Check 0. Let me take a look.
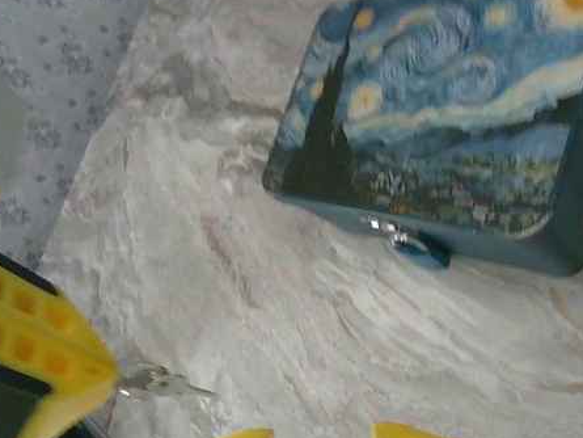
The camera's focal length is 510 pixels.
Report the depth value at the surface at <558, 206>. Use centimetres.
As far as I can tell, the surface at <558, 206> is 19.6 cm from the camera.

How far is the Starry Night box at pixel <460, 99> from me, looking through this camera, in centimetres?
Relative to the camera, the Starry Night box at pixel <460, 99> sits at a depth of 23.9 cm.

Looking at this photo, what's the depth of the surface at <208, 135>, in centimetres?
From the viewpoint of this photo, the surface at <208, 135> is 51.0 cm away.

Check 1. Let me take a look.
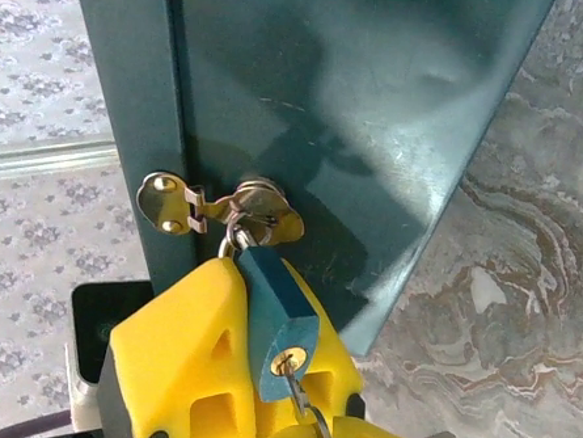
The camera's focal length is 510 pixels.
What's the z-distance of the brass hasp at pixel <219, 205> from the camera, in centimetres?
The brass hasp at pixel <219, 205> appears at a camera distance of 12.1 cm.

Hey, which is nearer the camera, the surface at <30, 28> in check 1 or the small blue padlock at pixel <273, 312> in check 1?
Of the small blue padlock at pixel <273, 312> in check 1 and the surface at <30, 28> in check 1, the one nearer the lens is the small blue padlock at pixel <273, 312> in check 1.

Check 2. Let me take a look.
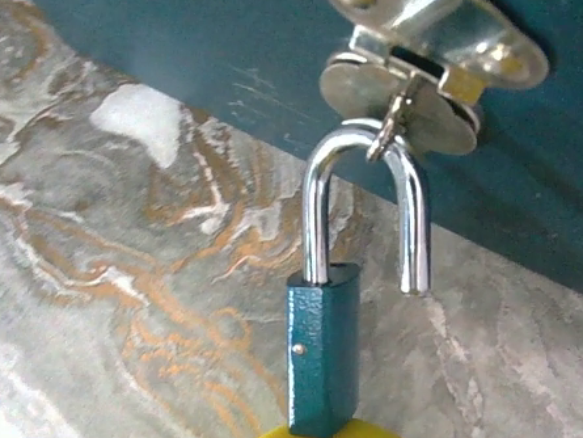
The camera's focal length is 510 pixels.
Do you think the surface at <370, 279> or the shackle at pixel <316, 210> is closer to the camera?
In this photo, of the surface at <370, 279> and the shackle at pixel <316, 210>, the one closer to the camera is the shackle at pixel <316, 210>.

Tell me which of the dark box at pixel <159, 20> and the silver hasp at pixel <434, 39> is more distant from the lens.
From the camera's viewpoint, the farther of the dark box at pixel <159, 20> and the silver hasp at pixel <434, 39> is the dark box.

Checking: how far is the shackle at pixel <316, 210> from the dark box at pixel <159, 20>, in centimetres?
The estimated distance from the dark box at pixel <159, 20> to the shackle at pixel <316, 210> is 4.1 cm.

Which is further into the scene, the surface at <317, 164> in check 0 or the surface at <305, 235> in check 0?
Between the surface at <305, 235> in check 0 and the surface at <317, 164> in check 0, the one that lies farther from the camera is the surface at <305, 235> in check 0.

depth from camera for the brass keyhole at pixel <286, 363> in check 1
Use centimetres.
The camera depth at the brass keyhole at pixel <286, 363> in check 1 is 10.4 cm.

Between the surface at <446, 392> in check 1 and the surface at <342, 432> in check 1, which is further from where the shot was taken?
Between the surface at <342, 432> in check 1 and the surface at <446, 392> in check 1, the object deeper in the scene is the surface at <446, 392> in check 1.

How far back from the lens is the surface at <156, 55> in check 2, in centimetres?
The distance from the camera to the surface at <156, 55> in check 2 is 10.0 cm.

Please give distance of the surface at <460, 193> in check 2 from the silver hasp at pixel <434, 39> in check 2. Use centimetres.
The distance separating the surface at <460, 193> in check 2 and the silver hasp at pixel <434, 39> in check 2 is roughly 3.9 cm.

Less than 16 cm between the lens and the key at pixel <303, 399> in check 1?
yep

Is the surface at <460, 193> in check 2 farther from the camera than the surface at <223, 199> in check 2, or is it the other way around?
Out of the surface at <460, 193> in check 2 and the surface at <223, 199> in check 2, the one further from the camera is the surface at <223, 199> in check 2.

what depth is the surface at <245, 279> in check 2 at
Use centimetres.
The surface at <245, 279> in check 2 sits 10.8 cm from the camera.

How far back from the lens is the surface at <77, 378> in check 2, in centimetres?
In camera coordinates, the surface at <77, 378> in check 2 has a depth of 10.4 cm.

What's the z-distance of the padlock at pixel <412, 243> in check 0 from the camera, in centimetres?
The distance between the lens and the padlock at pixel <412, 243> in check 0 is 27.6 cm.

